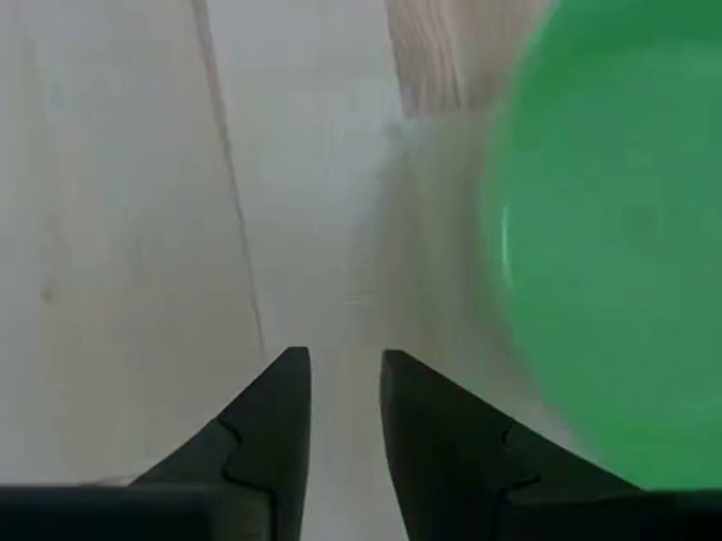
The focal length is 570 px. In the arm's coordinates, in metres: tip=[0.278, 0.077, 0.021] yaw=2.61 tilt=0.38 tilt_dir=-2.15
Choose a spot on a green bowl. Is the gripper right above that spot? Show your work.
Green bowl: pixel (665, 189)
Going straight down, the gripper lands at: (334, 352)
Offset right in the picture ~ 0.082 m
Offset up in the picture ~ 0.040 m
Picture right, in the arm's axes = (cos(yaw), sin(yaw)) = (cos(2.61), sin(2.61)) = (-0.862, 0.507)
Picture up, in the arm's axes = (-sin(yaw), cos(yaw)) = (-0.507, -0.862)
Move = offset right * picture right + offset up * picture up = 0.082 * (-0.862, 0.507) + 0.040 * (-0.507, -0.862) = (-0.091, 0.007) m
Target = tip + move = (0.278, 0.077) + (-0.091, 0.007) = (0.187, 0.084) m
Distance to move = sqrt((-0.091)**2 + 0.007**2) = 0.091 m
Lined up (within 0.02 m)? 0.091 >= 0.02, so no
